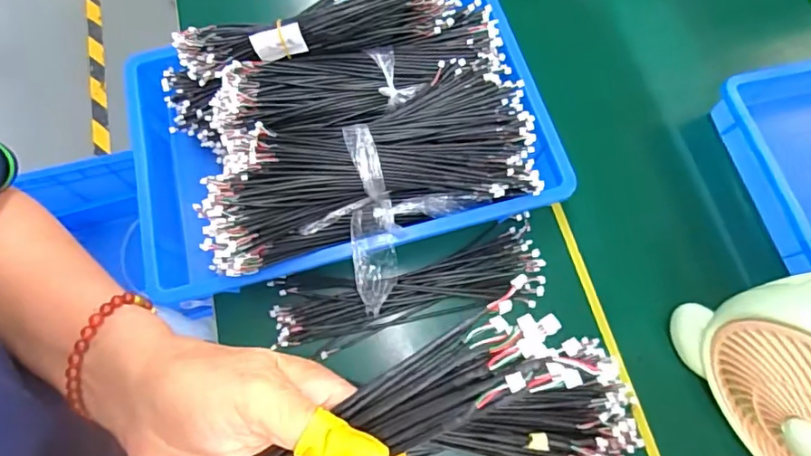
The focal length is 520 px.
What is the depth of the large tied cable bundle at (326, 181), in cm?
51.7
